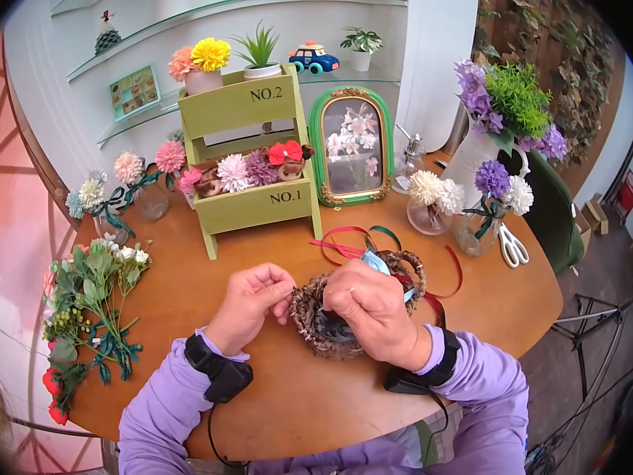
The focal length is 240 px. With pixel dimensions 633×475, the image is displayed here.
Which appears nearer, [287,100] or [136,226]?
[287,100]

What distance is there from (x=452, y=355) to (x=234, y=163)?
1.288 ft

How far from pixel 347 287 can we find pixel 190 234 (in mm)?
402

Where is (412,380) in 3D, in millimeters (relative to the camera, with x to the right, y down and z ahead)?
(124, 179, 251)

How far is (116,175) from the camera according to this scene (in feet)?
1.17

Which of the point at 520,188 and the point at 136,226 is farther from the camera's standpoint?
the point at 136,226

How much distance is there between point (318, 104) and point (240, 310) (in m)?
0.37

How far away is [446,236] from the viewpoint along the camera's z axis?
0.45 m

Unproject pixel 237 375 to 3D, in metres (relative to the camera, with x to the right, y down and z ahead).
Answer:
(-0.086, 0.152, 0.226)

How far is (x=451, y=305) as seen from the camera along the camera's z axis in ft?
1.20

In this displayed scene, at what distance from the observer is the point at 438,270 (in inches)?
16.26

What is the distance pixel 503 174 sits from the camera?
29.8cm

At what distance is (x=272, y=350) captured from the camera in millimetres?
339

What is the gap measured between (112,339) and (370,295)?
464mm

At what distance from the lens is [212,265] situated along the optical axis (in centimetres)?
42.3

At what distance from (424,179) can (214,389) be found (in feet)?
1.47

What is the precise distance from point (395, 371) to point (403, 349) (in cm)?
7.7

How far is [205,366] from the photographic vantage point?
236mm

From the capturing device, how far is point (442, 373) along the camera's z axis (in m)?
0.22

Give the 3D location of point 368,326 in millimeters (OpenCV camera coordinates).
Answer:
(47, 80, 206)
